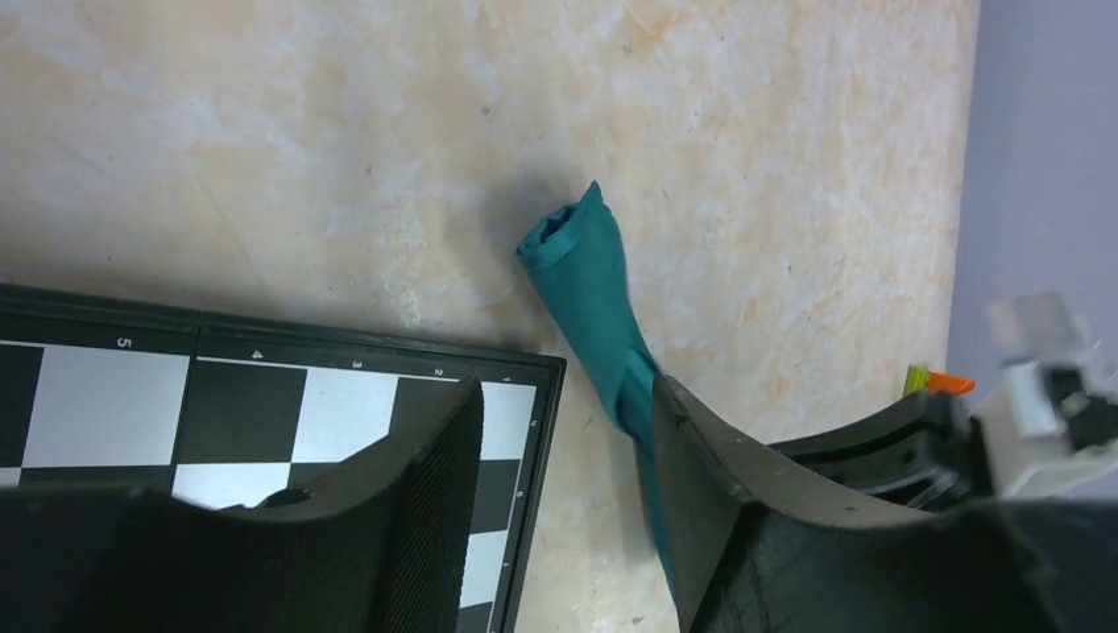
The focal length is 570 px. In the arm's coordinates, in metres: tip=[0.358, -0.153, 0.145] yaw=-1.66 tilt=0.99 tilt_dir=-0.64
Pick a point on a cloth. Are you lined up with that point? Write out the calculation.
Cloth: at (572, 253)
Where the gripper would land if lowered vertically: (403, 347)
Gap right in the picture ≈ 0.075 m
Gap up in the picture ≈ 0.039 m
Picture right, in the arm's axes = (cos(yaw), sin(yaw)) = (cos(-1.66), sin(-1.66)) = (-0.089, -0.996)
Picture up, in the arm's axes = (-sin(yaw), cos(yaw)) = (0.996, -0.089)
Move = gap right * picture right + gap up * picture up = 0.075 * (-0.089, -0.996) + 0.039 * (0.996, -0.089) = (0.032, -0.078) m
Target = tip + move = (0.358, -0.153) + (0.032, -0.078) = (0.390, -0.231) m
Distance to move = sqrt(0.032^2 + (-0.078)^2) = 0.084 m
Lined up (within 0.02 m)? 0.084 >= 0.02, so no
